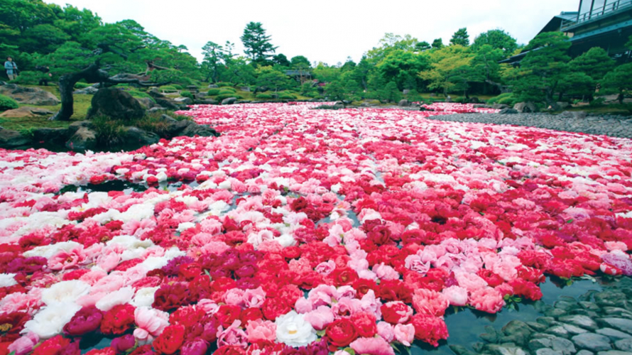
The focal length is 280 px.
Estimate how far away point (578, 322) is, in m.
1.854
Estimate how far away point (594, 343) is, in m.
1.643
